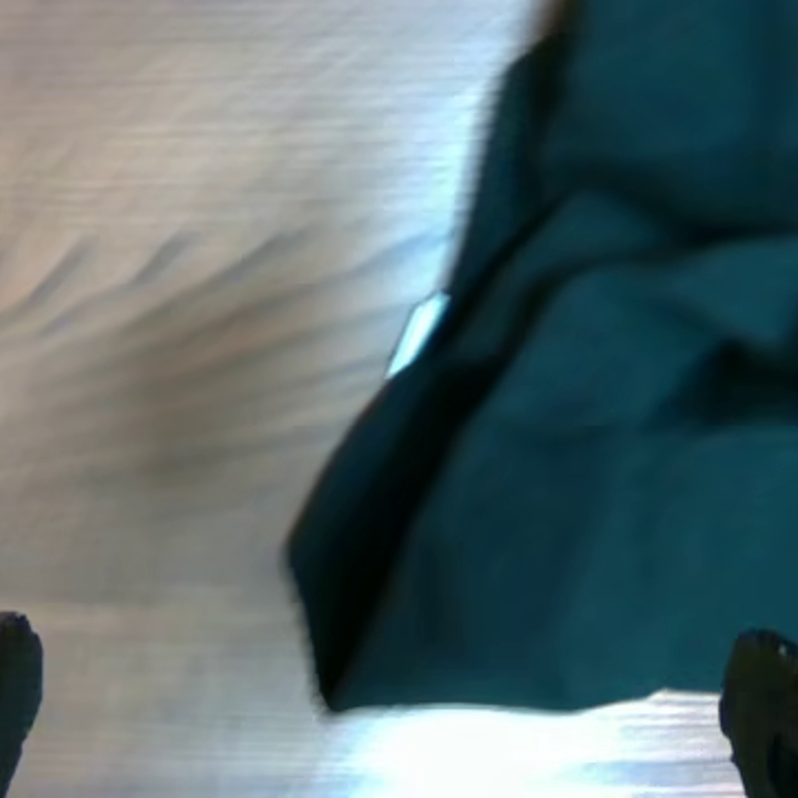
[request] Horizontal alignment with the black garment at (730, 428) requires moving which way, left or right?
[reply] Right
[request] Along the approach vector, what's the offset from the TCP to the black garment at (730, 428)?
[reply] About 5.6 inches
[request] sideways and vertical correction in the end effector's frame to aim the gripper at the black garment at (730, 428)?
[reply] 4.6 inches right, then 1.7 inches down
